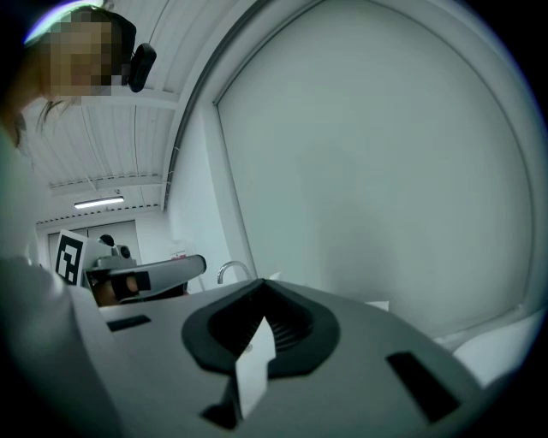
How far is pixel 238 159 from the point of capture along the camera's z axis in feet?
2.775

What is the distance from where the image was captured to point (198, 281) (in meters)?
1.343

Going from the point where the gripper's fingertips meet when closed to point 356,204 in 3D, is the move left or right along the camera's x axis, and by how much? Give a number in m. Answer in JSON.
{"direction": "right", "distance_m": 0.316}

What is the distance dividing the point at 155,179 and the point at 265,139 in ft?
9.227

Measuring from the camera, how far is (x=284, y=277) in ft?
2.235

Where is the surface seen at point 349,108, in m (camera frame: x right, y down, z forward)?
(0.304, -0.427, 0.365)

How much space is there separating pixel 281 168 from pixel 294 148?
11.7cm

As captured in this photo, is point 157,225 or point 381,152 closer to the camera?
point 381,152

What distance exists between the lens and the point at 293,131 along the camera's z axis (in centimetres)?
54.4

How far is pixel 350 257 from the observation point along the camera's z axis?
44.7cm

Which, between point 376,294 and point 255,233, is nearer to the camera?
point 376,294

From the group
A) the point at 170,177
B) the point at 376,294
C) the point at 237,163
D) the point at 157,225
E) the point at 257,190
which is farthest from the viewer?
the point at 157,225

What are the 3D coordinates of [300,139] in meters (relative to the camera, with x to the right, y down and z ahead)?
(0.135, -0.359, 0.526)

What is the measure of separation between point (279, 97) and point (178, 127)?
1409 mm

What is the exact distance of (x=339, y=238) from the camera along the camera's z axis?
0.473m

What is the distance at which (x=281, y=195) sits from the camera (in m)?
0.640

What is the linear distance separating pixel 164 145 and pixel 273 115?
1991 millimetres

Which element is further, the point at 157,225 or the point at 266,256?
the point at 157,225

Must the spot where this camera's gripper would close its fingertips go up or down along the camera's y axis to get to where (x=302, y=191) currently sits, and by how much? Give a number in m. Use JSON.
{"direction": "up", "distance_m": 0.172}

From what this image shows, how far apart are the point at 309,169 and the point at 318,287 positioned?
541 mm

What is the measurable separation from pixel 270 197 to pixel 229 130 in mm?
709

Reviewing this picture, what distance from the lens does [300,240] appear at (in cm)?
59.6

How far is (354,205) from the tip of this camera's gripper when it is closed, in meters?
0.454

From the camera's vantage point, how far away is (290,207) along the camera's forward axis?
0.611 metres

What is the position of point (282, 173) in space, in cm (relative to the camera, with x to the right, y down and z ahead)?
(5.8, -22.2, 61.8)

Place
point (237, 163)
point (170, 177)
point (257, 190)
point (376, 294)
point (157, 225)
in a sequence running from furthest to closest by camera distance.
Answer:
1. point (157, 225)
2. point (170, 177)
3. point (237, 163)
4. point (257, 190)
5. point (376, 294)

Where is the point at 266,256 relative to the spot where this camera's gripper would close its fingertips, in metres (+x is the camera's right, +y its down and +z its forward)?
(-0.021, 0.177, 0.654)
